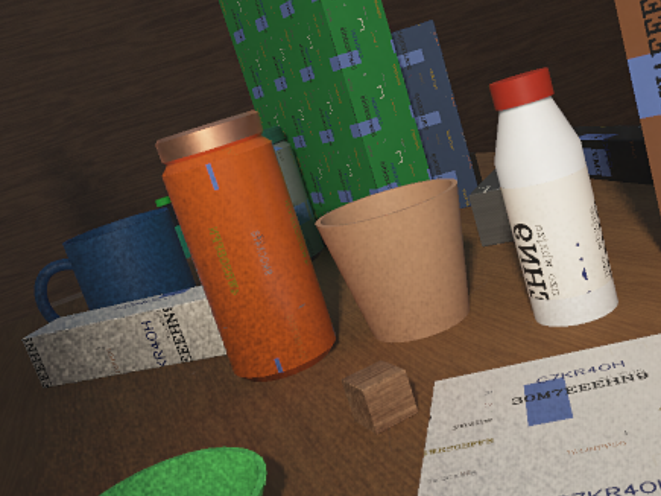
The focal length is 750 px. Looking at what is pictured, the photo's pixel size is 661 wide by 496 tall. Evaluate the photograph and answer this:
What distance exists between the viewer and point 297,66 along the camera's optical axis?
2.232ft

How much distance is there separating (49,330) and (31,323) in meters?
0.33

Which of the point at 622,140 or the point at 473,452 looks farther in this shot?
the point at 622,140

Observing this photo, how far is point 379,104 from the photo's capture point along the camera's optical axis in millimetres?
636

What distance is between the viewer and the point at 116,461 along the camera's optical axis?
0.40 m

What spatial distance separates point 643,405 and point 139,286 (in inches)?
17.20

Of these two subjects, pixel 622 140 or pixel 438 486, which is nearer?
pixel 438 486

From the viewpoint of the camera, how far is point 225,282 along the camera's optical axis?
0.42 m

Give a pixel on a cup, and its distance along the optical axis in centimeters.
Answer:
(403, 257), 41.2 centimeters

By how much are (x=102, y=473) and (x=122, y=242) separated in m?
0.26

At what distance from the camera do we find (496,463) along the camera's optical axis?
27.9 centimetres

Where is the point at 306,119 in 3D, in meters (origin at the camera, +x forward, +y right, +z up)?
(0.703, -0.022, 0.119)

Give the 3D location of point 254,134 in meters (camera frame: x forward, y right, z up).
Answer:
(0.423, -0.042, 0.063)

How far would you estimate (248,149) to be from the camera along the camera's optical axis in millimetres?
415

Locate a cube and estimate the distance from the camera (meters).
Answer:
(380,396), 0.332 meters

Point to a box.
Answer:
(322, 57)

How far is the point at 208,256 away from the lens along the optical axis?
424 millimetres

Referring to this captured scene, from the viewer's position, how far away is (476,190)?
578 millimetres

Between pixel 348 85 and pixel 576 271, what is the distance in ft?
1.01
